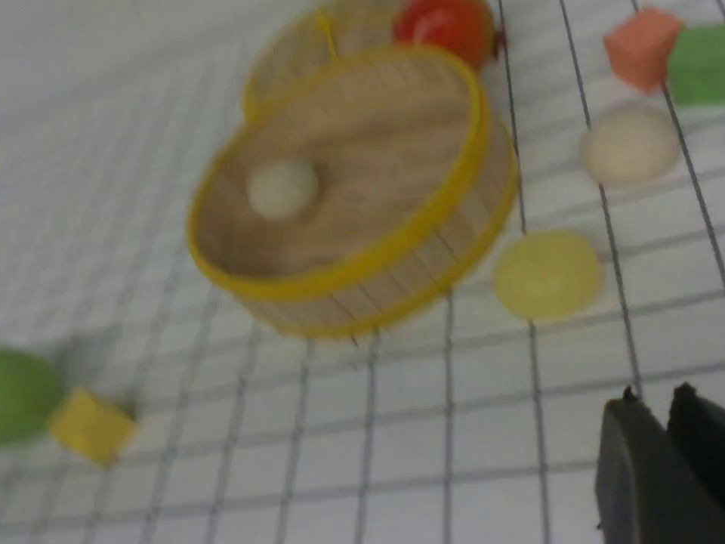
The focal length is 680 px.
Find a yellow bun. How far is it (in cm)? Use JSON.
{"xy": [547, 274], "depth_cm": 35.2}
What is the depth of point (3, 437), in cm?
51.0
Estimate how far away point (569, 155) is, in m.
0.422
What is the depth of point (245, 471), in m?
0.447
